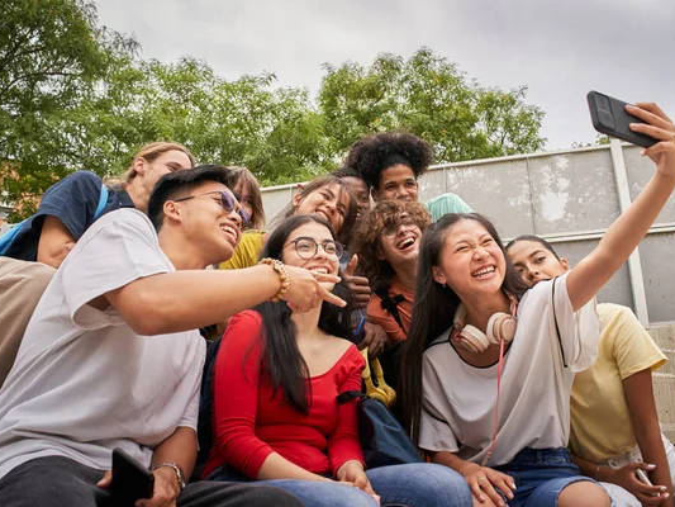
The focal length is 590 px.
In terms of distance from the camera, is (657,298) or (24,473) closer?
(24,473)

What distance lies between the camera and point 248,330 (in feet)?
9.06

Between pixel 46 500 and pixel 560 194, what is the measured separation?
28.6ft

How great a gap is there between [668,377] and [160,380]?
16.2 ft

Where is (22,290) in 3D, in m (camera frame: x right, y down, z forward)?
(-1.13, 0.13, 2.12)

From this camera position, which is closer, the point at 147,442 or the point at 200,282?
the point at 200,282

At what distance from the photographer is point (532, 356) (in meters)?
2.76

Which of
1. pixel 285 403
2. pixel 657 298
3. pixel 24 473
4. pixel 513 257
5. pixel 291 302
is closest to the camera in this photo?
pixel 24 473

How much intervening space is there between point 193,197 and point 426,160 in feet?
10.7

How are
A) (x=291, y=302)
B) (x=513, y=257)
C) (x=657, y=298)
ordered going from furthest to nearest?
1. (x=657, y=298)
2. (x=513, y=257)
3. (x=291, y=302)

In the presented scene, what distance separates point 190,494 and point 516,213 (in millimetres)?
8063

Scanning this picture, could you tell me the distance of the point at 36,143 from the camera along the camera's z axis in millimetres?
12112

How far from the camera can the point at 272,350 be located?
268 centimetres

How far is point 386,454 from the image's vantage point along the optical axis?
2.55m

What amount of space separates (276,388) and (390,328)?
115 centimetres

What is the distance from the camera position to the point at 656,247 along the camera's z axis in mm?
8164

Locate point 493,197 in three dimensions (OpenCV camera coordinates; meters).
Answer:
(2.51, -0.91, 9.46)

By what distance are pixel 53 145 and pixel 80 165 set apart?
0.82 m

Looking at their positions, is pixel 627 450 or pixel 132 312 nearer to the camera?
pixel 132 312

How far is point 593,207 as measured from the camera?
29.2 feet

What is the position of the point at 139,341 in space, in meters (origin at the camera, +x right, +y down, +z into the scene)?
(-0.68, 0.30, 2.03)

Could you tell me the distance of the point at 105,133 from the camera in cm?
1418

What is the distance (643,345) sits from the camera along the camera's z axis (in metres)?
3.00
